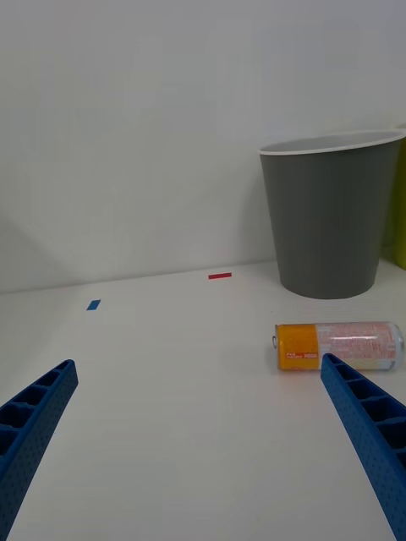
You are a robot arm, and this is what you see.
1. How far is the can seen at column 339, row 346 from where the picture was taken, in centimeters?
35.8
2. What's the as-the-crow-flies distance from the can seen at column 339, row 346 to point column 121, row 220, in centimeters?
46.6
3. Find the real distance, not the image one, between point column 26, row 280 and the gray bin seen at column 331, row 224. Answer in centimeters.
62.3
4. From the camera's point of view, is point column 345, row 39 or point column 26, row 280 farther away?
point column 26, row 280
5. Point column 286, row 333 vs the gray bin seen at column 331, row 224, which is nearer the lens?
point column 286, row 333
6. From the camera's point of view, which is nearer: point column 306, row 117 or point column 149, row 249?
point column 306, row 117
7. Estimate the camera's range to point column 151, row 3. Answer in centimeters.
50.7
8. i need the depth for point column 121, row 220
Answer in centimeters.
65.6
